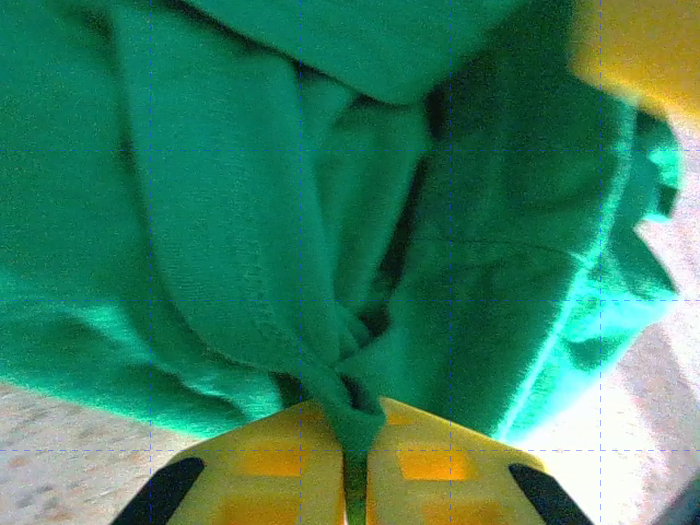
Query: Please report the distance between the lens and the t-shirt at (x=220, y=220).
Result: 10.3 cm
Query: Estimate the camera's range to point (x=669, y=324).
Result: 30.8 cm
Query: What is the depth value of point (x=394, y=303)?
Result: 13.2 cm
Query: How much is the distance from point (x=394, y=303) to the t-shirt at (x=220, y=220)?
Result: 5.8 cm
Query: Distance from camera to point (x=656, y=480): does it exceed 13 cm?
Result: Yes
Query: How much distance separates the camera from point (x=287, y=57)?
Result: 11.9 cm
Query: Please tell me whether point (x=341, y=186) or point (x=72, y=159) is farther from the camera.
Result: Point (x=341, y=186)
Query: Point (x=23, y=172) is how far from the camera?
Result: 8.6 cm
